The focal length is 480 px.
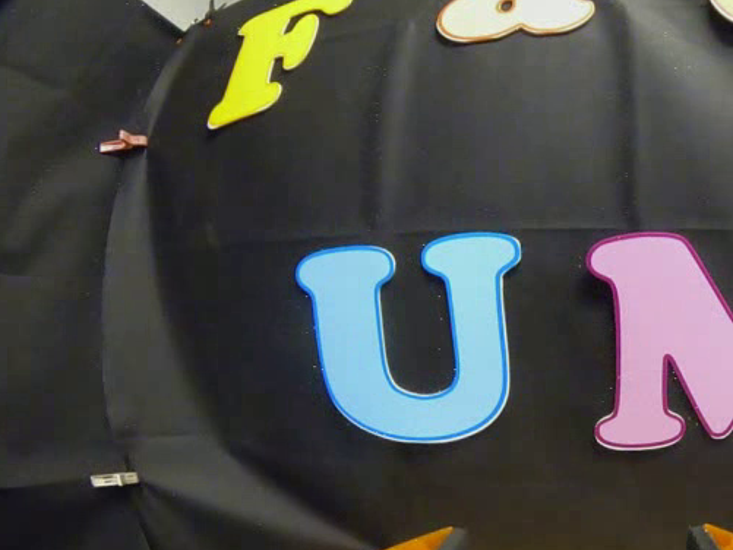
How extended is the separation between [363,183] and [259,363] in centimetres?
35.4

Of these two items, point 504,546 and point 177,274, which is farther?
point 177,274

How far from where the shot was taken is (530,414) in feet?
1.788

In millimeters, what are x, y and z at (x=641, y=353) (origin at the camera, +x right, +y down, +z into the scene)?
(320, 104, 475)

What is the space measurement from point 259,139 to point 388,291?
39.8cm

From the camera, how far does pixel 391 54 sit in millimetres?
672

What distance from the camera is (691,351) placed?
1.457 ft

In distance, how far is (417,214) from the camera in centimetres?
62.1

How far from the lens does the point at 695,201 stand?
449 mm

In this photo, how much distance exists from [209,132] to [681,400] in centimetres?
94.5

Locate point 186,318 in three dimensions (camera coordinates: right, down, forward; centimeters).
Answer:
(-34.5, 7.5, 83.2)

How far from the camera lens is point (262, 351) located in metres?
0.745

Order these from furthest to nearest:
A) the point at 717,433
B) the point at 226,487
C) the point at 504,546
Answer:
the point at 226,487 → the point at 504,546 → the point at 717,433

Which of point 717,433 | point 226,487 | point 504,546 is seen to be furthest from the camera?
point 226,487

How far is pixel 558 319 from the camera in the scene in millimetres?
529

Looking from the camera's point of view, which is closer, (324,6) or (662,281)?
(662,281)

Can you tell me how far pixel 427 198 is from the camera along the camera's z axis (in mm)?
615

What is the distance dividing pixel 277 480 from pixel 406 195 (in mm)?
580

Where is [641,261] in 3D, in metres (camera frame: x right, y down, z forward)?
(0.316, -0.025, 0.478)

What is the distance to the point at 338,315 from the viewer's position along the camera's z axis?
674 mm

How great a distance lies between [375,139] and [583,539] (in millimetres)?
723

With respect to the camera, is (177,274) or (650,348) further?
(177,274)

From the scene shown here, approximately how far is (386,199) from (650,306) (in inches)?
15.03
